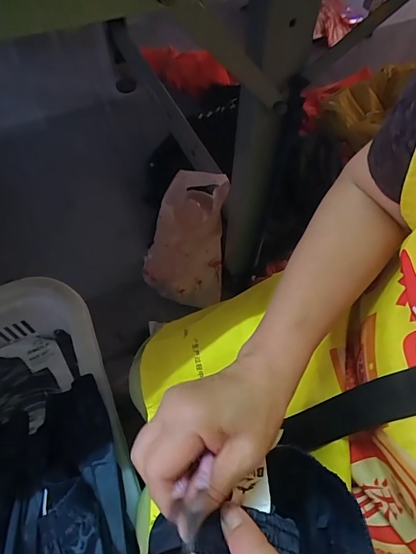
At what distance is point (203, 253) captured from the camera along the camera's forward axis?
0.869 m

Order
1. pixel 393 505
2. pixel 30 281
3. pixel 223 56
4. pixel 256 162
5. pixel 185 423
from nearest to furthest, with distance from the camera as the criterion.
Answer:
pixel 185 423 → pixel 393 505 → pixel 223 56 → pixel 30 281 → pixel 256 162

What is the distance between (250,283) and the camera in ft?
3.301

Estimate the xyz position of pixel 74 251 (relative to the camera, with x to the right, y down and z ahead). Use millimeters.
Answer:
(-597, -112, 1655)

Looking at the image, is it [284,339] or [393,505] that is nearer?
[284,339]

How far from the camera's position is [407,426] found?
0.267 meters

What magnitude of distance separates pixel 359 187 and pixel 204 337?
0.216m

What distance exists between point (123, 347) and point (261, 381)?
29.37 inches

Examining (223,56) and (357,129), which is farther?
(357,129)

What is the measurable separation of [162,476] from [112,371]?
728mm

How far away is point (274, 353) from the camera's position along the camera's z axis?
26.0 centimetres

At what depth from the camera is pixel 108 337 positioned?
36.94 inches

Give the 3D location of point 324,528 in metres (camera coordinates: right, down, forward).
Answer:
(0.085, 0.184, 0.272)

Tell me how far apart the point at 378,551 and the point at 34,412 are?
0.507m

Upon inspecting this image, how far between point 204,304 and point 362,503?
2.223ft

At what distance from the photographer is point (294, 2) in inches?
16.96

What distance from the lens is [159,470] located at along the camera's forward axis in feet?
0.674

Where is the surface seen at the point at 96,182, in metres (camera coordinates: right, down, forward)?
(-0.412, -0.349, 1.373)

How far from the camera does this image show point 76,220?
5.076 ft

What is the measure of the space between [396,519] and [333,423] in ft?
0.271

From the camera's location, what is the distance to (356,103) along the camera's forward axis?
127.8 centimetres

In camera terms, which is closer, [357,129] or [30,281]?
[30,281]

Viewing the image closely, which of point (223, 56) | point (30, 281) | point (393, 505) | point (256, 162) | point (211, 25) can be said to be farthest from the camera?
point (256, 162)
